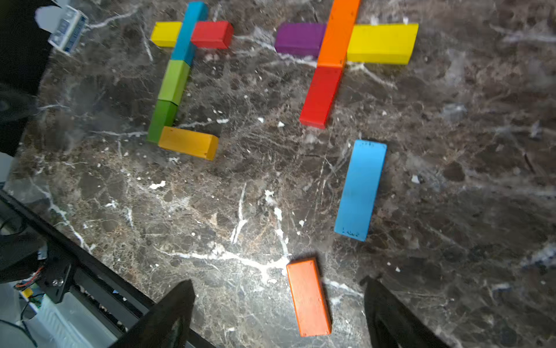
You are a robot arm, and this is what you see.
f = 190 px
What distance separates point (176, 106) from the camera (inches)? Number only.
11.7

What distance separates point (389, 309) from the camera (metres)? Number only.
0.072

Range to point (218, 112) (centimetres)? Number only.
27.2

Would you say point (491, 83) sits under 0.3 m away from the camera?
yes

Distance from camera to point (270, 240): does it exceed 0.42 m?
no

